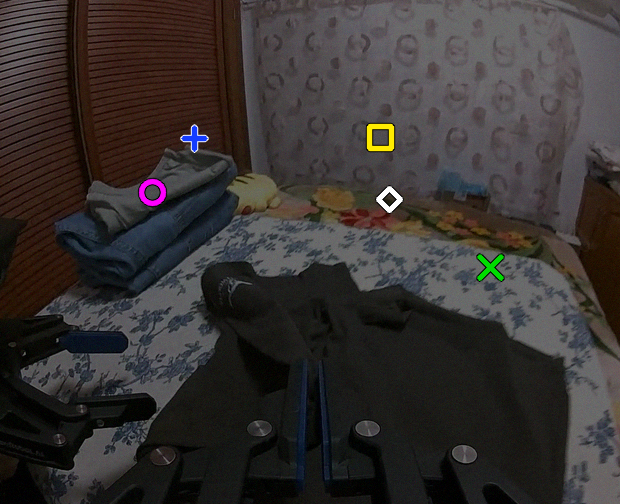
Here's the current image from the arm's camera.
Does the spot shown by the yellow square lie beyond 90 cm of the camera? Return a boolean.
True
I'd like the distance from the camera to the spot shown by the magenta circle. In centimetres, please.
37.8 cm
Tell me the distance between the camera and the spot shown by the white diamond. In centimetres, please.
141.3 cm
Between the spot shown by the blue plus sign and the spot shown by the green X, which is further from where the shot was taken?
The spot shown by the blue plus sign
